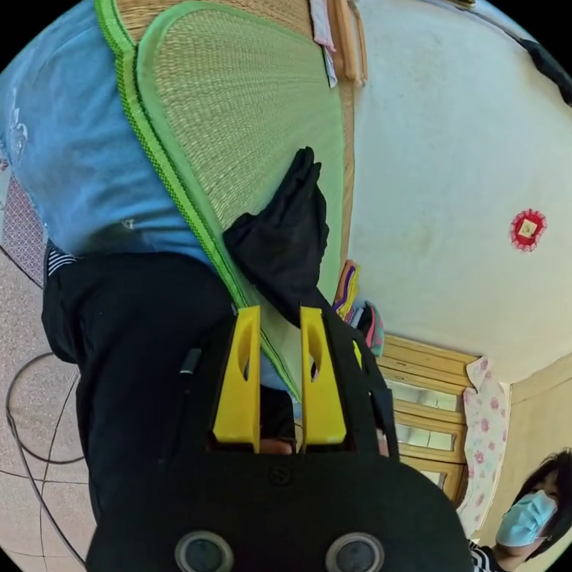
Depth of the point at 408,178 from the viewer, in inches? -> 51.2 inches
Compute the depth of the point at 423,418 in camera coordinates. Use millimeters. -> 2030 millimeters
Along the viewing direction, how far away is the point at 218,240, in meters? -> 0.264 meters
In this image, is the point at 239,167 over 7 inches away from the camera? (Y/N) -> Y
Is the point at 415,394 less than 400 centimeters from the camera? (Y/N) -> Y
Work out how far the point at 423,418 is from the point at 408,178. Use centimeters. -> 274.5 centimeters
